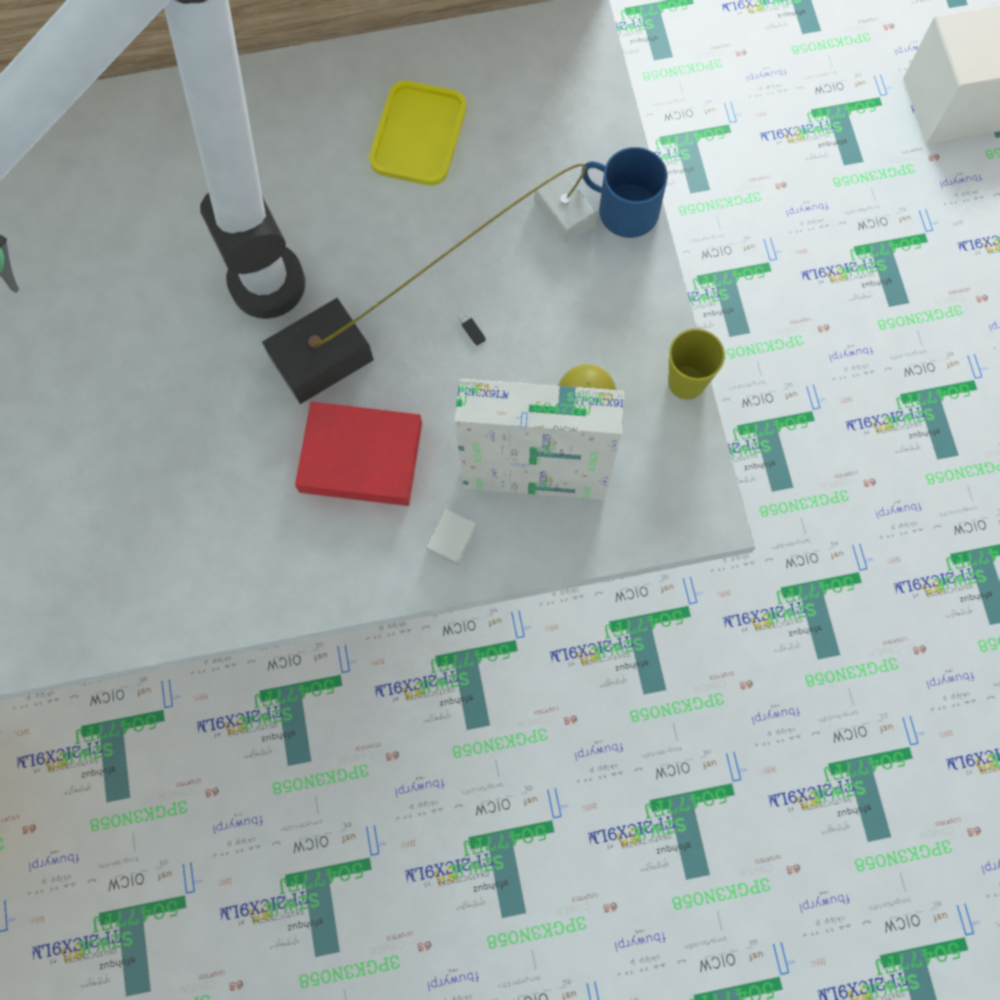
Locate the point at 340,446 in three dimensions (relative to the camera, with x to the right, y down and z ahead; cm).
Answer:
(-22.1, -7.4, 164.0)

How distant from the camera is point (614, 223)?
68.57 inches

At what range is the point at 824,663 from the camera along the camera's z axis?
2.473 metres

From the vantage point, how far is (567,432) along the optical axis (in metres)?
1.399

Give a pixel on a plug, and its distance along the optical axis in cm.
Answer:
(472, 329), 172.0 cm

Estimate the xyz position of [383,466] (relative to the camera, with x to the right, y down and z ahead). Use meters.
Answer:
(-0.160, -0.046, 1.631)

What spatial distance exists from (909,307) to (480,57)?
130.3 centimetres

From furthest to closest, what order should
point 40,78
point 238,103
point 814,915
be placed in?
point 814,915, point 238,103, point 40,78

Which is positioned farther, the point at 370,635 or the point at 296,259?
the point at 370,635

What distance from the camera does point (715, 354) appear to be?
163.3 centimetres

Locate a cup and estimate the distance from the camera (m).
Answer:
(694, 362), 1.691 m

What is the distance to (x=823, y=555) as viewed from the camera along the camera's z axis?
8.326 feet

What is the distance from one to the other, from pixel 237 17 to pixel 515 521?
0.891 meters

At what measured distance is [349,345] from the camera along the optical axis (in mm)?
1659

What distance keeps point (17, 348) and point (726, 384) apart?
4.994ft

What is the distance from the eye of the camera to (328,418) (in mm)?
1652

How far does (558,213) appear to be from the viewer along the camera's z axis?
1.732 m

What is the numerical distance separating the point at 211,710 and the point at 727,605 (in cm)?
110.3

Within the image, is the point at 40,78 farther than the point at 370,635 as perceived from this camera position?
No
